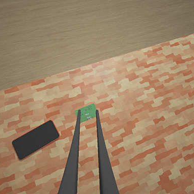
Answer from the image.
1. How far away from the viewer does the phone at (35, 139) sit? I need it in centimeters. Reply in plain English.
Looks like 37.3 centimeters.
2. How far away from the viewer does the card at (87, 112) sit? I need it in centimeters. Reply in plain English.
Looks like 43.3 centimeters.
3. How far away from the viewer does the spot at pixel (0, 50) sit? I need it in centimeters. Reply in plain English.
Looks like 133.3 centimeters.
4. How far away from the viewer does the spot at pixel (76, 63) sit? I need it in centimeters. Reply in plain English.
Looks like 148.4 centimeters.
